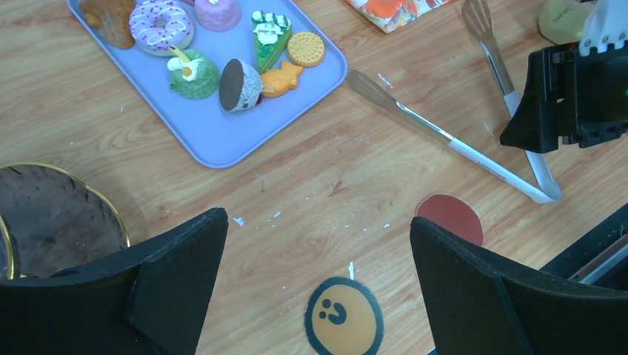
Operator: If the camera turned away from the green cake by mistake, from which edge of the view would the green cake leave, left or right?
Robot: left
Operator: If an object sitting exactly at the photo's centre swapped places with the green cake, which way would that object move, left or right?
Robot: left
